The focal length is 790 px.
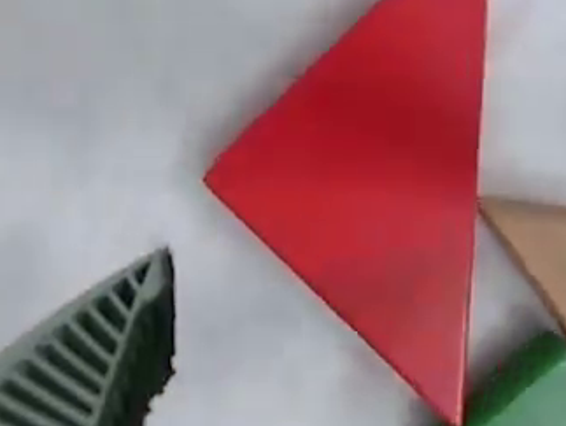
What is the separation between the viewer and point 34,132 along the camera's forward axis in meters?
0.152

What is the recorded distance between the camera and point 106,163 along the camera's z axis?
0.155 metres

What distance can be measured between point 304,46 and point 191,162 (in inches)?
1.26

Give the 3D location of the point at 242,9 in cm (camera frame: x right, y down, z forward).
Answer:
(-0.8, -3.9, 15.0)

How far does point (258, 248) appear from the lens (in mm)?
164

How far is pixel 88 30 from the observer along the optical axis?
0.483ft

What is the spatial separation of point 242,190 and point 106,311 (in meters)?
0.050

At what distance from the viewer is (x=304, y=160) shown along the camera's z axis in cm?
15.4

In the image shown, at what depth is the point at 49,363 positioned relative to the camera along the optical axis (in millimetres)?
98

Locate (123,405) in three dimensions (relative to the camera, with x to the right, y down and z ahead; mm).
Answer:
(-20, 24, 99)

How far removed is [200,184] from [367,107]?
0.120ft

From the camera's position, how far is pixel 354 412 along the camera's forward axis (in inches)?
6.98

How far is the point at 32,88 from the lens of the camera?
0.149 m

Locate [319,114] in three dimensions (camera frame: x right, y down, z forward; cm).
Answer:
(0.7, -1.9, 15.3)

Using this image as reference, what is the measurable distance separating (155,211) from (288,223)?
2.7cm

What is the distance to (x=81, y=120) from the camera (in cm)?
15.2

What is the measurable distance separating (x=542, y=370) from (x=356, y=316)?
0.039 m

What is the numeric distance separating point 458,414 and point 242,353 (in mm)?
45
